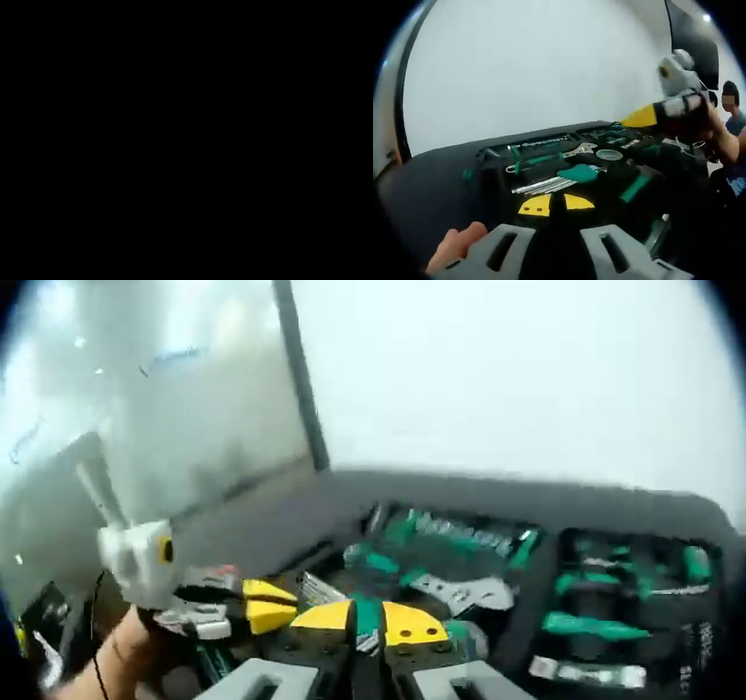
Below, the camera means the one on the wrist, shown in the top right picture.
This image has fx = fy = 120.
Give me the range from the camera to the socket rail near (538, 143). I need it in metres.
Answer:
0.306 metres
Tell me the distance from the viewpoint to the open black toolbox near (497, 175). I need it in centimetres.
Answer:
16.5 centimetres
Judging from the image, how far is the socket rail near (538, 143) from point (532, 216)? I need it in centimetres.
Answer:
24.4 centimetres
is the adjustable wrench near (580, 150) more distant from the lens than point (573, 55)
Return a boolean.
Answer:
false
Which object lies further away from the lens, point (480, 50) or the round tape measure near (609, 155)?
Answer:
point (480, 50)
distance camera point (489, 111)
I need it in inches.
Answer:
18.1 inches
